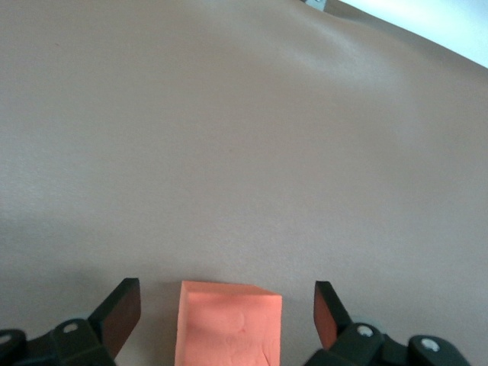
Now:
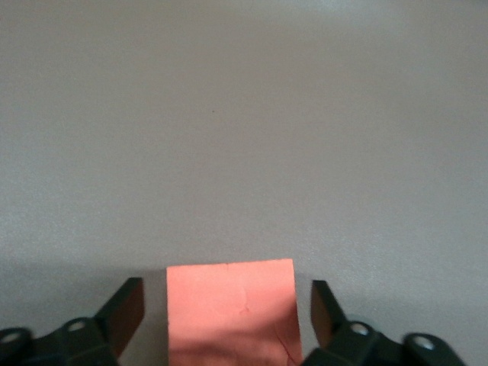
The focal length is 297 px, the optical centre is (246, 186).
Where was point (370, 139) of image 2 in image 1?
[356, 189]
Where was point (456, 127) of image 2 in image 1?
[428, 186]
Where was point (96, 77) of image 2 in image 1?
[134, 107]
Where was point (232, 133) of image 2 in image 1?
[243, 171]
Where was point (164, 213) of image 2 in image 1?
[179, 234]
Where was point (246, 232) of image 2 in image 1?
[244, 258]
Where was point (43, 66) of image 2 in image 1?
[90, 92]
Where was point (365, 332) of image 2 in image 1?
on the gripper
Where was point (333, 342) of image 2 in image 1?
on the gripper
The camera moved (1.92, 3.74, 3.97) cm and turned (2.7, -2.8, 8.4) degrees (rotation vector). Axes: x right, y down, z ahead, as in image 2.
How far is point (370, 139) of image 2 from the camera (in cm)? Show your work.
Same point in image 1: (356, 189)
Lens distortion: small
With the camera's turn undone = (356, 189) rotated by (-2.7, 2.8, -8.4) degrees = (373, 186)
Disparity in y = 186 - 139 = 47 px
Pixels from centre = 186 - 186 = 0 px
Depth = (focal length · move down - pixels from centre · move ahead) / disparity = (297 · 3.74 - 0 · 3.97) / 47 = (1110.78 - 0) / 47 = 1110.78 / 47 = 23.6 cm
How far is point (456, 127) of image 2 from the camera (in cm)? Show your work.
Same point in image 1: (428, 186)
Lens distortion: small
With the camera's turn undone = (428, 186) rotated by (-2.7, 2.8, -8.4) degrees = (447, 172)
Disparity in y = 172 - 127 = 45 px
Pixels from centre = 172 - 186 = -14 px
Depth = (focal length · move down - pixels from centre · move ahead) / disparity = (297 · 3.74 - (-14) · 3.97) / 45 = (1110.78 - (-55.58)) / 45 = 1166.36 / 45 = 25.9 cm
